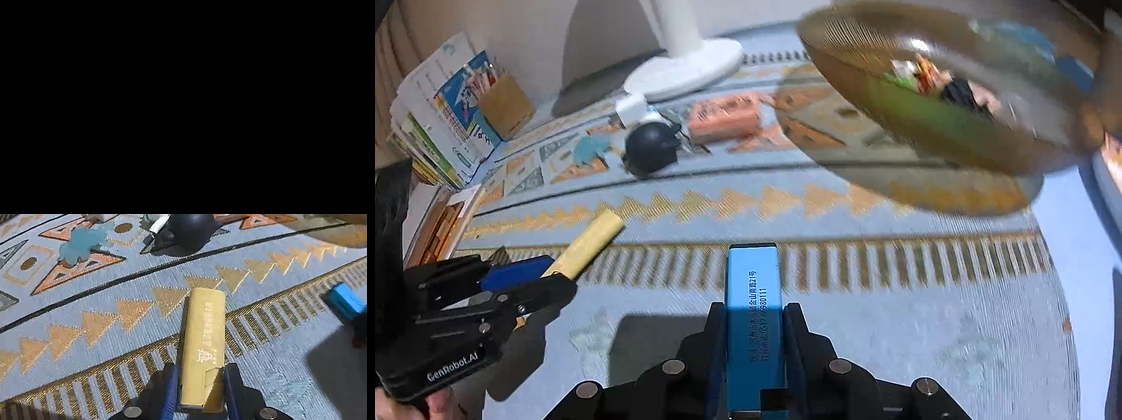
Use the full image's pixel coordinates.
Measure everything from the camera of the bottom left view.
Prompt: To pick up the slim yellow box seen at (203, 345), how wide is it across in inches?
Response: 1.0

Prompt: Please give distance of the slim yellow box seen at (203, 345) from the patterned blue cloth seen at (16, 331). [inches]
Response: 5.4

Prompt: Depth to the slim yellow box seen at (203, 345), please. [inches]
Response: 5.0

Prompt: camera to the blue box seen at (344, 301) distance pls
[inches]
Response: 6.1

